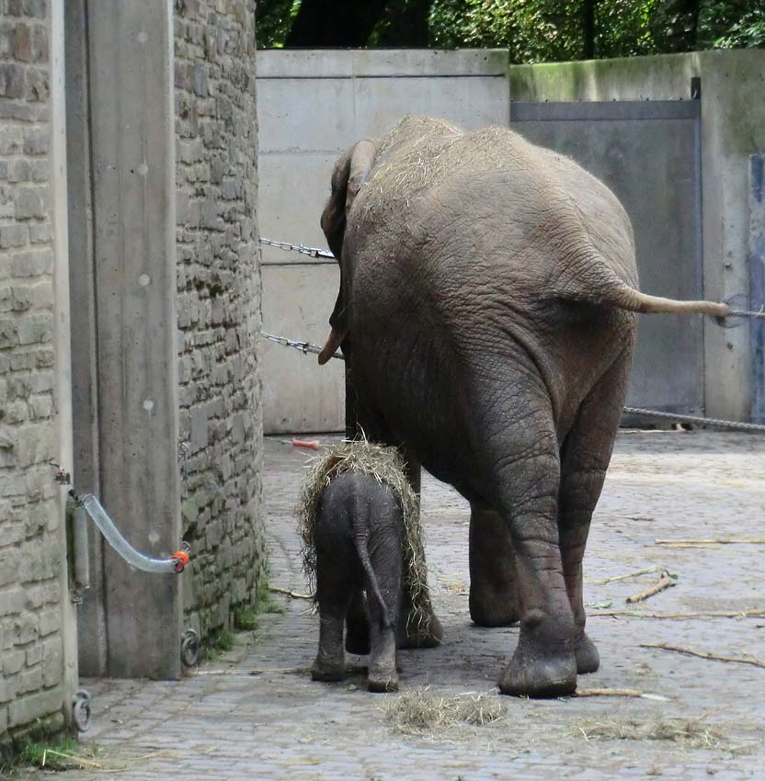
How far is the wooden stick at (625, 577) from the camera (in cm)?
1918.7
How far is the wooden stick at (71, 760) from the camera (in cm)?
1178.9
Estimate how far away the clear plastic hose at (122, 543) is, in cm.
1308.6
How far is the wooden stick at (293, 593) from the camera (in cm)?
1846.9
